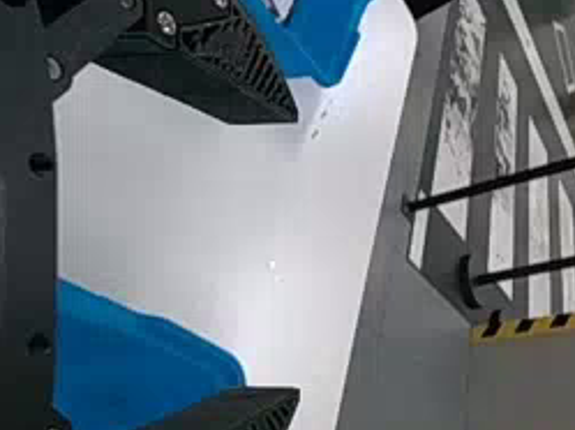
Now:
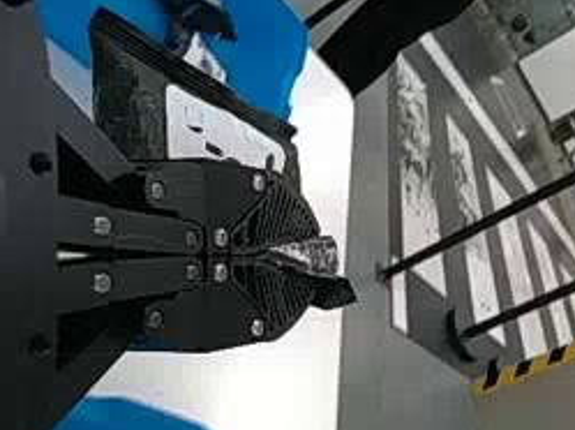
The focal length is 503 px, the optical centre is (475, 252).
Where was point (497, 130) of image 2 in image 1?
[548, 80]
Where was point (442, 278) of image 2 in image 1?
[464, 222]
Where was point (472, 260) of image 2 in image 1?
[497, 209]
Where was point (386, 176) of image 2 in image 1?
[430, 107]
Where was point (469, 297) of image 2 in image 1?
[487, 245]
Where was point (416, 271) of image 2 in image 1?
[441, 211]
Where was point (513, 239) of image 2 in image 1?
[541, 196]
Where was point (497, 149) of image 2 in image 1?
[544, 100]
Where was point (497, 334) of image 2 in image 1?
[506, 287]
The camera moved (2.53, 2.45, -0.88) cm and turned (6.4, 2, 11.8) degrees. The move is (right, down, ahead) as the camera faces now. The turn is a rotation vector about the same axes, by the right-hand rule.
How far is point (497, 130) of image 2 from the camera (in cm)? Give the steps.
Same point in image 1: (548, 80)
Lens distortion: small
Without the rotation = (548, 80) rotated by (-6.4, -2, -11.8) degrees = (498, 132)
Disparity in y = 132 - 130 = 2 px, too small to triangulate
Depth ≈ 638.0 cm
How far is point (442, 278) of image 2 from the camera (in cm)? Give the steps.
Same point in image 1: (464, 222)
Lens distortion: small
Without the rotation = (464, 222) rotated by (-6.4, -2, -11.8) degrees = (446, 283)
Disparity in y = 283 - 278 = 5 px, too small to triangulate
Depth ≈ 292.7 cm
